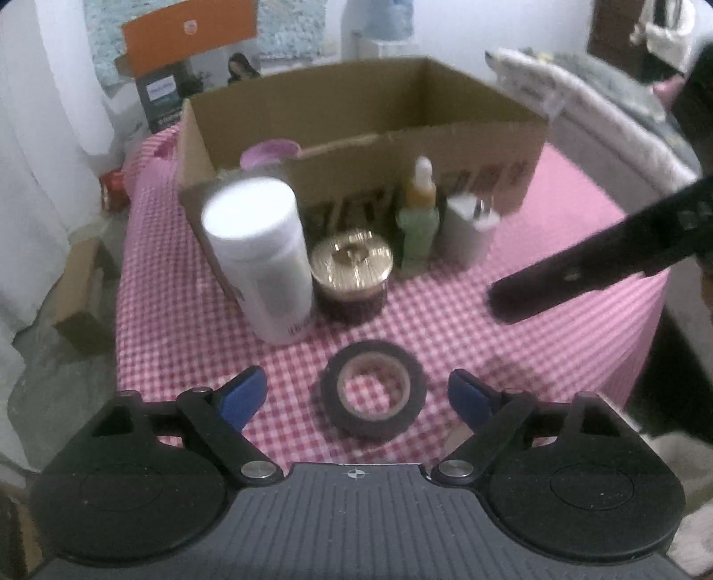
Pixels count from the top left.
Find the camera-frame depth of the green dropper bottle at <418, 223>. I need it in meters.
0.208 m
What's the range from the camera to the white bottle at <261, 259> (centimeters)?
14.8 cm
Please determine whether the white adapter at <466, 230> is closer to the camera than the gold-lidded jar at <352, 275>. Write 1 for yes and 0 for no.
0
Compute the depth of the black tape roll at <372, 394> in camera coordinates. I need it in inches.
7.6 in
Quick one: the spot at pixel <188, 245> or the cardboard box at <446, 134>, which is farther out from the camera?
The spot at pixel <188, 245>
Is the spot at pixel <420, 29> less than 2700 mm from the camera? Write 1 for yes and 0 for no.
1
